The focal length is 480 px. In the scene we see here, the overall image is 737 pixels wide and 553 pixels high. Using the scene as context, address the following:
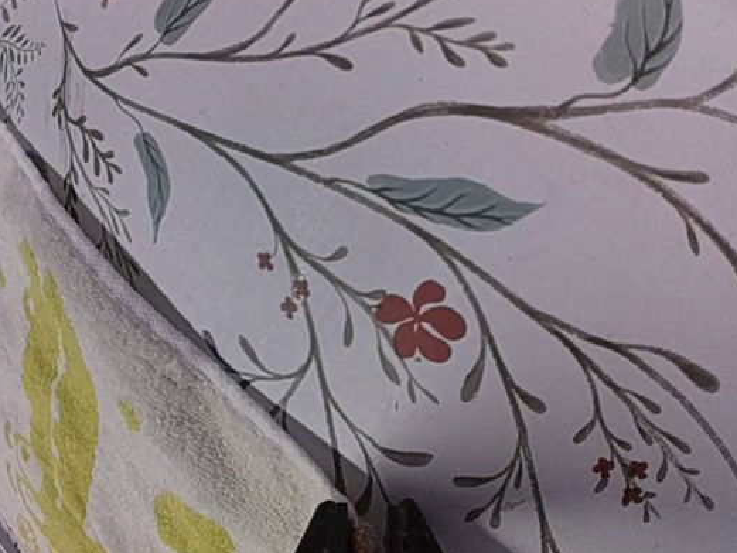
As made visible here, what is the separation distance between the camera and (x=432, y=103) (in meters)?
0.078

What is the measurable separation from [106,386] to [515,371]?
0.114 metres

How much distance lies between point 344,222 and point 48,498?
0.195 m

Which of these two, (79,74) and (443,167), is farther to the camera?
(79,74)

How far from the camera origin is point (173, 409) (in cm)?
11.5

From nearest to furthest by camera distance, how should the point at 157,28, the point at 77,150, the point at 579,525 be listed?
the point at 579,525, the point at 157,28, the point at 77,150

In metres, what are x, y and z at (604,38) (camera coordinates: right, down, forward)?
(0.038, -0.038, 0.064)

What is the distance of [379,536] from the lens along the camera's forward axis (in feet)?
0.316

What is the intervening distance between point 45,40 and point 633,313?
0.182 metres

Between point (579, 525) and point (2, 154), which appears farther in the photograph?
point (2, 154)

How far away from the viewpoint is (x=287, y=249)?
0.312ft

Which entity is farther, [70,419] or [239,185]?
[70,419]

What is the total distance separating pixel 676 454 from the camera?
69 millimetres

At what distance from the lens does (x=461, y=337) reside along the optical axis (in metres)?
0.083

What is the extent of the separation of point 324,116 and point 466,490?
0.077m

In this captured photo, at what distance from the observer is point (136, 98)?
10.8 centimetres

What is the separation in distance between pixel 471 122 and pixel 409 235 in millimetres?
22

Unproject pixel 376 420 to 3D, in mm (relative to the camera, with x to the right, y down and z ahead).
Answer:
(2, 29, 93)

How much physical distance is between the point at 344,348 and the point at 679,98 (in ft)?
0.246

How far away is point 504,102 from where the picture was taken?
73 mm

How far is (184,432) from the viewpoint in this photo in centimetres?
11.5

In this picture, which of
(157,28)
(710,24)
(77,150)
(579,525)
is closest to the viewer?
(710,24)

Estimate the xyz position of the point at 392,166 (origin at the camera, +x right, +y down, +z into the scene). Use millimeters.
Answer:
(4, -19, 83)
